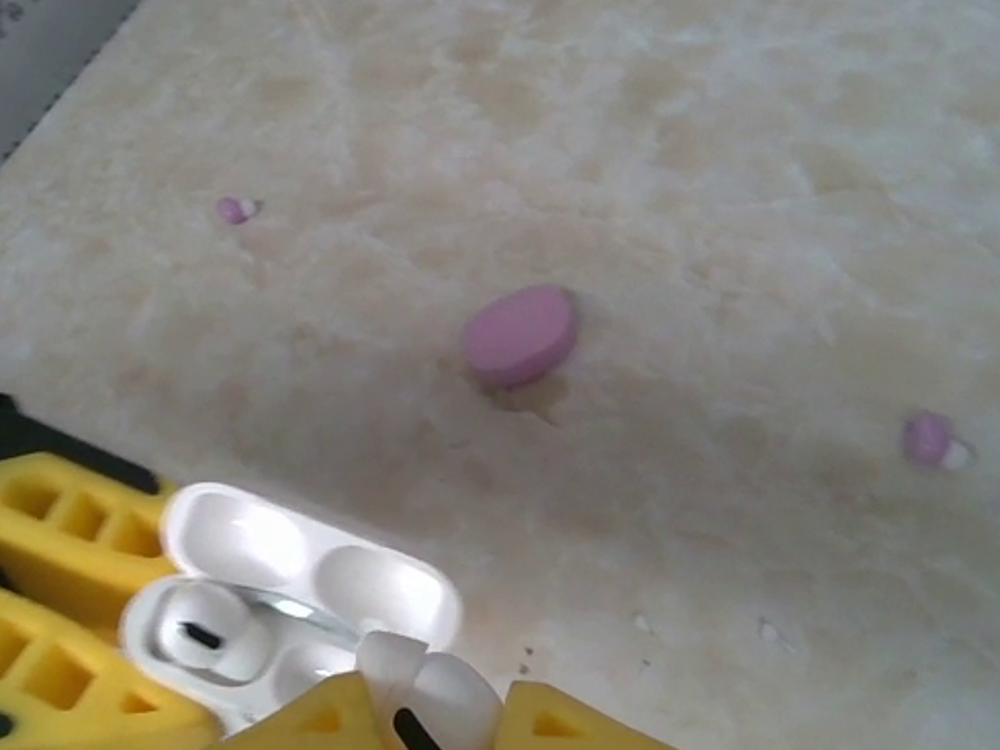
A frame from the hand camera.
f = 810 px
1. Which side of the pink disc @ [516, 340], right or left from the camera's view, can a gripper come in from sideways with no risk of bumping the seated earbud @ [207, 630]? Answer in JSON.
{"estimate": "right"}
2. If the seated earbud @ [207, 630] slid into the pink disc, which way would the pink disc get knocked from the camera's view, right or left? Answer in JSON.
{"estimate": "right"}
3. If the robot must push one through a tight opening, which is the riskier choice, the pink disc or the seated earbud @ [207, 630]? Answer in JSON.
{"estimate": "the pink disc"}
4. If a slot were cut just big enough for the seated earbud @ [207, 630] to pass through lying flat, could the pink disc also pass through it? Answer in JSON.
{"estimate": "no"}
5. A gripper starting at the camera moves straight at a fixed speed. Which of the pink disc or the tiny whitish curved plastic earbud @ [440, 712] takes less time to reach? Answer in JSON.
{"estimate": "the tiny whitish curved plastic earbud"}
